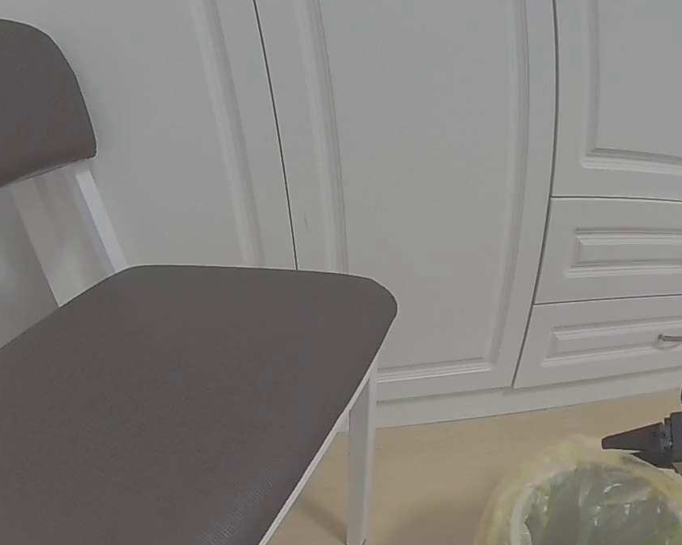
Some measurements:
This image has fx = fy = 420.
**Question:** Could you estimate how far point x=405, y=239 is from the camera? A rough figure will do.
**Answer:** ~26 in

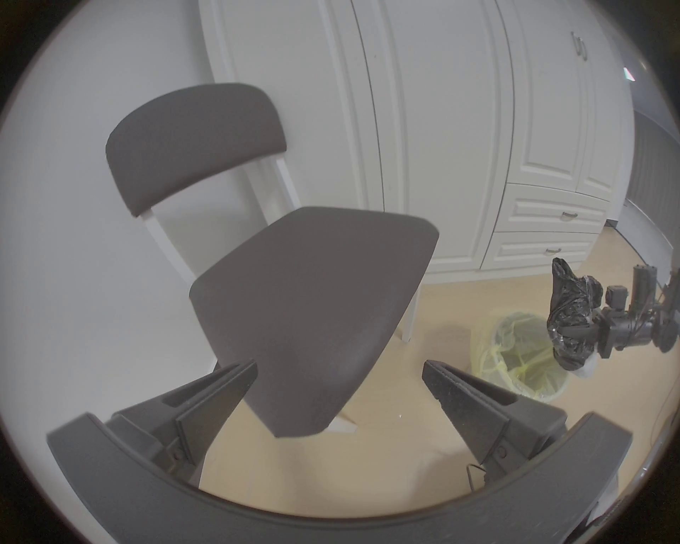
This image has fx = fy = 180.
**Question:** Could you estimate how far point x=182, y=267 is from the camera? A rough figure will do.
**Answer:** ~12 in

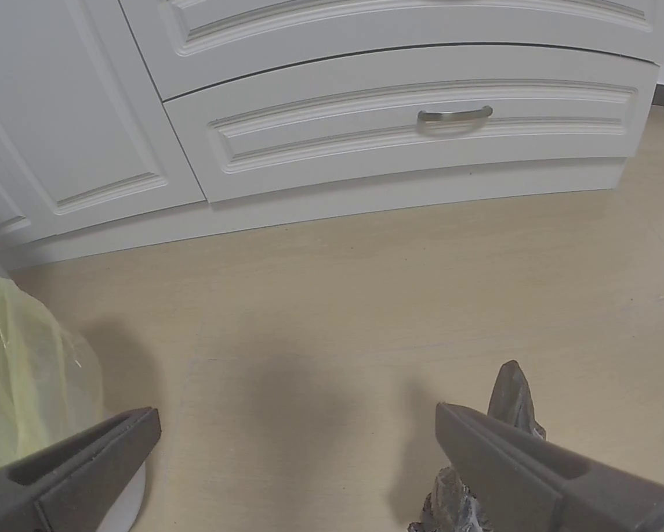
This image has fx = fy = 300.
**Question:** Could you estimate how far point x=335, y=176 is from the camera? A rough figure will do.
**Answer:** ~18 in

